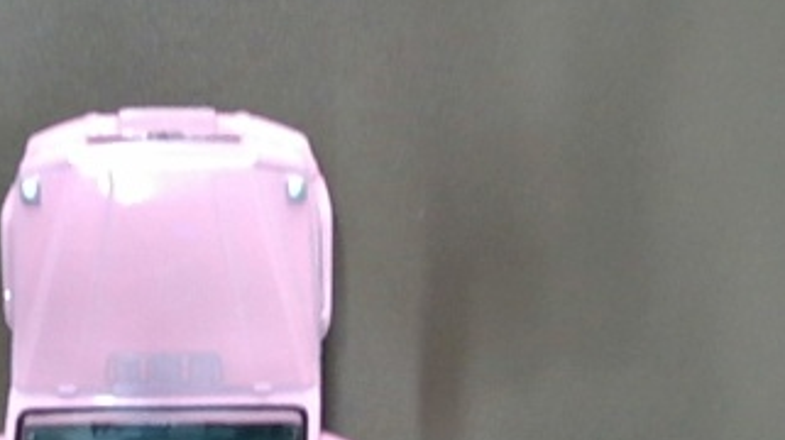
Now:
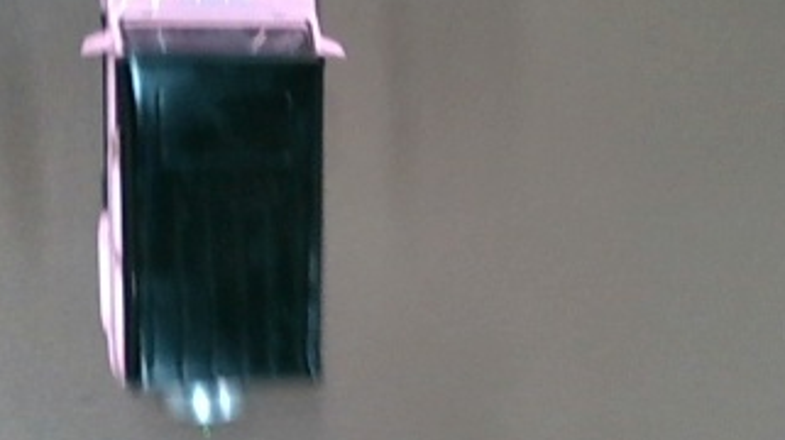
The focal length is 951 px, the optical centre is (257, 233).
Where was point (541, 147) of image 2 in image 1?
out of view
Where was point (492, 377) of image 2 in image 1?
out of view
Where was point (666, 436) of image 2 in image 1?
out of view
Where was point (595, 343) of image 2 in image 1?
out of view
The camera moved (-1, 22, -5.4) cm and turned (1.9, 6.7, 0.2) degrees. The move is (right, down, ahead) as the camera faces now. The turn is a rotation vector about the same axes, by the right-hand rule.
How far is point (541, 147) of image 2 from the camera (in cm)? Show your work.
In image 1: out of view, so can't triangulate
Depth by eye ≈ 25.3 cm
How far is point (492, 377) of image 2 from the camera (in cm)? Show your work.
In image 1: out of view, so can't triangulate
Depth by eye ≈ 25.9 cm
